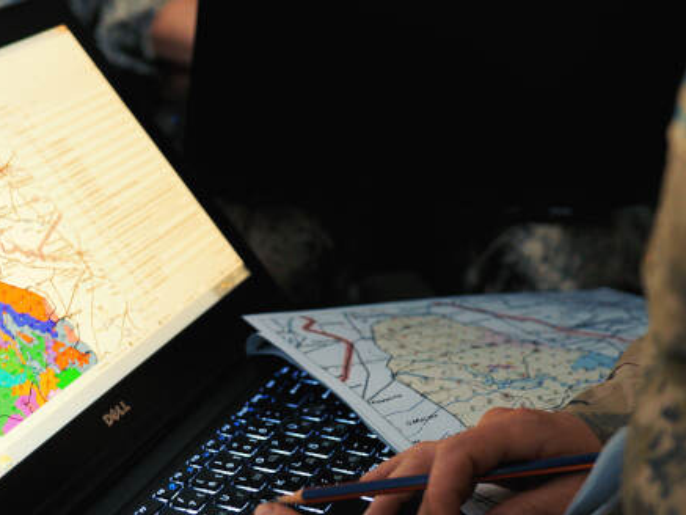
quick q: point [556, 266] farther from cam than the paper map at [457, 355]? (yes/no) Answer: Yes
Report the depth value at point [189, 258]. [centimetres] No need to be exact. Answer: I'd estimate 73 centimetres.
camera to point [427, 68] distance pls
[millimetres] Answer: It's 760 millimetres away.
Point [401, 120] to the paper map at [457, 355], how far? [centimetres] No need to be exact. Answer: 21 centimetres
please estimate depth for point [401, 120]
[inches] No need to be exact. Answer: That's 31 inches.
